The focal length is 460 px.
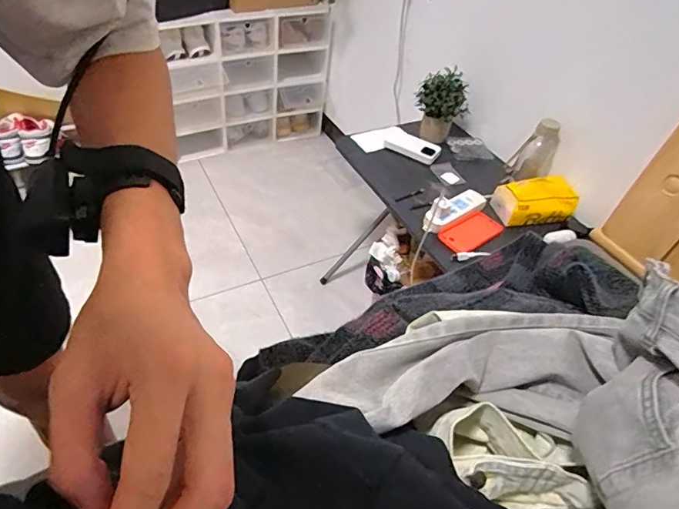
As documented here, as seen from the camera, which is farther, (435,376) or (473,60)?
(473,60)

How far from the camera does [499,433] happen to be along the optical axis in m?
0.46

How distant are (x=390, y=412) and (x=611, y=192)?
0.96 meters

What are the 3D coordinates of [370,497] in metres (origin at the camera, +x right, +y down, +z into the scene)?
(0.021, 0.174, 0.330)

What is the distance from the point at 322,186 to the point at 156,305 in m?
1.75

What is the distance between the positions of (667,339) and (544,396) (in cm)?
13.0

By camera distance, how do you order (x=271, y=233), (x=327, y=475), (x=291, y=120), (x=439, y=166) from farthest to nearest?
(x=291, y=120)
(x=271, y=233)
(x=439, y=166)
(x=327, y=475)

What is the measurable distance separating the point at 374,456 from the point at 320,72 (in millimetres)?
1900

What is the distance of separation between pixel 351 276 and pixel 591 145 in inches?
30.92

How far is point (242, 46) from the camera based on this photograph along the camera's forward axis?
1831mm

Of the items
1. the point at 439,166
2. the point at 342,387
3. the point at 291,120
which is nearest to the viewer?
the point at 342,387

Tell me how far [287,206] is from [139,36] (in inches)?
61.70

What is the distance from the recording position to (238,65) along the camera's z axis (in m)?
1.83

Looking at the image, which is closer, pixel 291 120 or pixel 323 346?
pixel 323 346

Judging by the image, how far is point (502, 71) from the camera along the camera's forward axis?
125.6 centimetres

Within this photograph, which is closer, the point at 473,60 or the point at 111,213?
the point at 111,213

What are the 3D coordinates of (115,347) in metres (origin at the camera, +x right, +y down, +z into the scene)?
(-0.099, 0.041, 0.196)

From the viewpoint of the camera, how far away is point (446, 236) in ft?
3.38

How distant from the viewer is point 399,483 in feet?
1.12

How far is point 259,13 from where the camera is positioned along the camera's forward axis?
171.8 centimetres

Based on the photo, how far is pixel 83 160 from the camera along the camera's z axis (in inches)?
10.66

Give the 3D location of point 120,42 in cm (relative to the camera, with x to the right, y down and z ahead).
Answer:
(-16.5, -15.9, 33.2)

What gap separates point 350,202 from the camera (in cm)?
183.2
